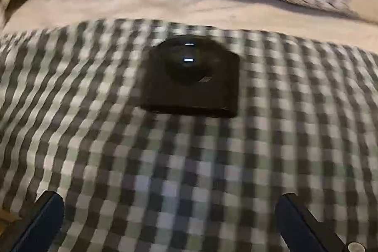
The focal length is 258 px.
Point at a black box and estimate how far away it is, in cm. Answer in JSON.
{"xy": [191, 85], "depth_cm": 16.8}
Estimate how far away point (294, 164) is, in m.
0.15
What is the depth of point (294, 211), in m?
0.09
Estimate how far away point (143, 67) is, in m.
0.22
